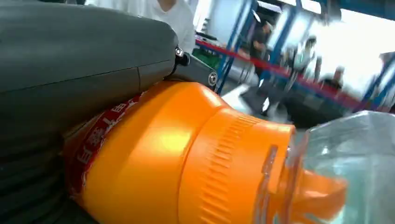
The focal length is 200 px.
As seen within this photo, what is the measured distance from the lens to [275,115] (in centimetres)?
75.2

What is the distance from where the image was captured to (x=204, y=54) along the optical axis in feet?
8.072
